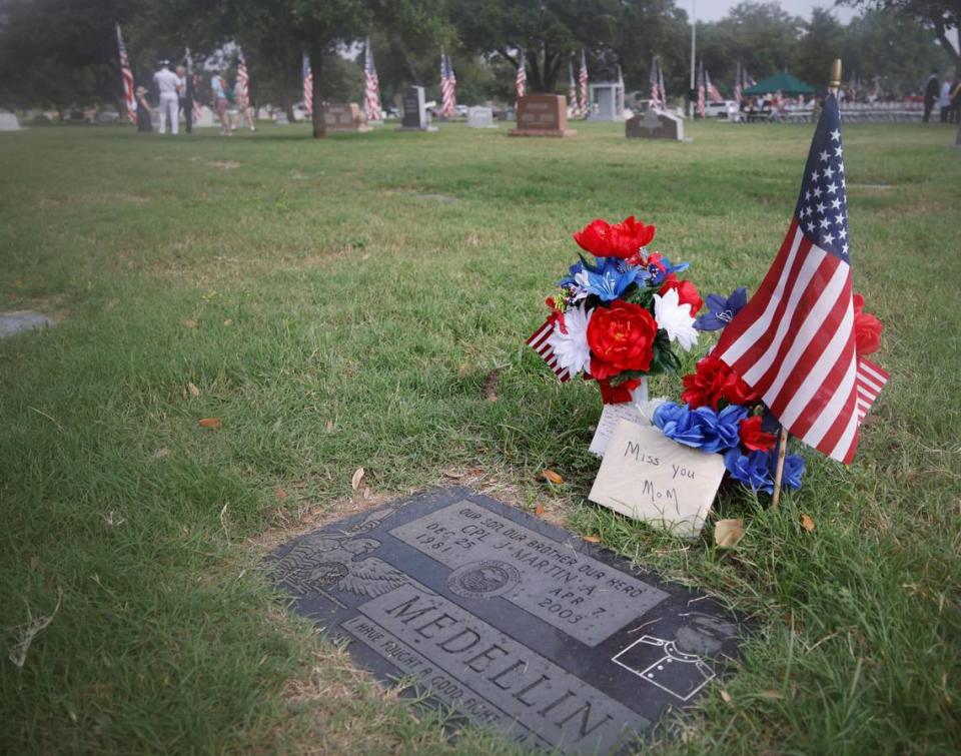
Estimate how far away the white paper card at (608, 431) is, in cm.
290.8
